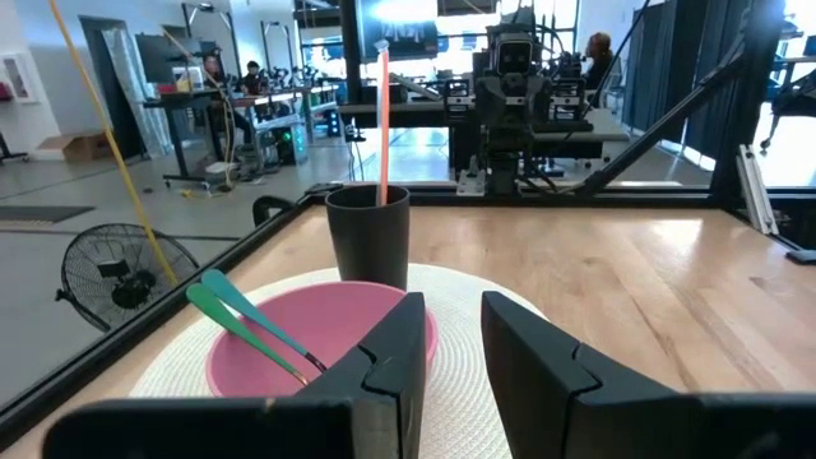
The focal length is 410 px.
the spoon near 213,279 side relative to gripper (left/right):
left
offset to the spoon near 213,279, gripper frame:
6 inches to the left, 3 inches down, 7 inches forward
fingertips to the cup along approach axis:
10 inches
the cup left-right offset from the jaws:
2 inches to the left
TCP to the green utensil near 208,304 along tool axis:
6 inches
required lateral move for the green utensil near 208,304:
left
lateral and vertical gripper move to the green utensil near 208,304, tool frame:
6 inches to the left, 4 inches down
